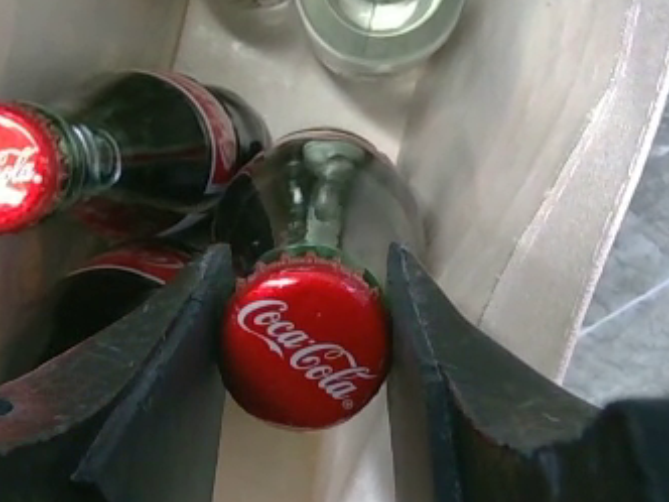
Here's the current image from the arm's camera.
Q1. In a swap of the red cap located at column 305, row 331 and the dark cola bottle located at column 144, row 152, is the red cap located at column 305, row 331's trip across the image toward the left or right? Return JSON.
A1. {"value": "left"}

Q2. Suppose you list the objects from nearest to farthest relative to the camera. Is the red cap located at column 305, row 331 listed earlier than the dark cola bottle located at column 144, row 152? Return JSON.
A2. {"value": "yes"}

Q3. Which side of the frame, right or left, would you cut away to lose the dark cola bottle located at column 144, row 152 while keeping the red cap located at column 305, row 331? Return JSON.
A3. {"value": "left"}

